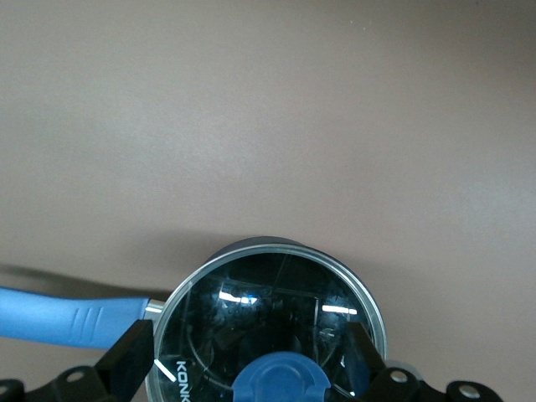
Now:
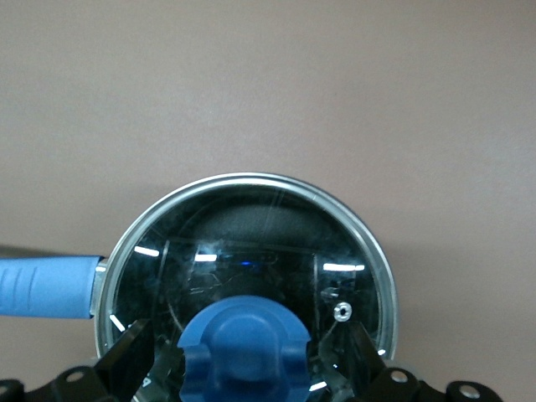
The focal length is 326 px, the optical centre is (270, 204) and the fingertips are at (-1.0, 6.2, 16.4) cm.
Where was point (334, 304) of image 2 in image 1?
[330, 343]
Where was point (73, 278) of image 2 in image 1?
[128, 316]
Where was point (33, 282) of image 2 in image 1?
[97, 320]
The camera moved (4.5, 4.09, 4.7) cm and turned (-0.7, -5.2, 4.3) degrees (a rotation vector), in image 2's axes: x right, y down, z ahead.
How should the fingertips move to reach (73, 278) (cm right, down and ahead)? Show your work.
Same point in image 1: (128, 316)
Lens distortion: small
With the camera's turn undone = (128, 316) rotated by (0.7, 5.2, -4.3) degrees = (171, 317)
Parallax in x = 171 - 73 = 98 px
Pixels from centre = 171 - 270 = -99 px
Depth = (focal length · move right - pixels from centre · move ahead) / parallax = (326 · 4.5 - (-99) · 4.7) / 98 = (1467 - (-465.3)) / 98 = 1932.3 / 98 = 19.7 cm
Right of the camera = (x - centre x) · depth / focal length = (73 - 270) · 19.7 / 326 = -11.9 cm
Down from the camera = (y - centre y) · depth / focal length = (278 - 204) · 19.7 / 326 = 4.5 cm
From the fingertips = (right, down, depth) - fingertips = (-11.9, 4.5, 19.7) - (-1.0, 6.2, 16.4) = (-10.9, -1.7, 3.3) cm
Between the fingers? no
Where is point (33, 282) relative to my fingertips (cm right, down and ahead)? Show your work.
Same point in image 1: (97, 320)
Lens distortion: small
With the camera's turn undone = (97, 320) rotated by (0.7, 5.2, -4.3) degrees = (142, 322)
Parallax in x = 142 - 33 = 109 px
Pixels from centre = 142 - 270 = -128 px
Depth = (focal length · move right - pixels from centre · move ahead) / parallax = (326 · 4.5 - (-128) · 4.7) / 109 = (1467 - (-601.6)) / 109 = 2068.6 / 109 = 19.0 cm
Right of the camera ≈ -14.0 cm
Down from the camera ≈ 4.6 cm
From the fingertips = (right, down, depth) - fingertips = (-14.0, 4.6, 19.0) - (-1.0, 6.2, 16.4) = (-13.0, -1.6, 2.6) cm
Between the fingers? no
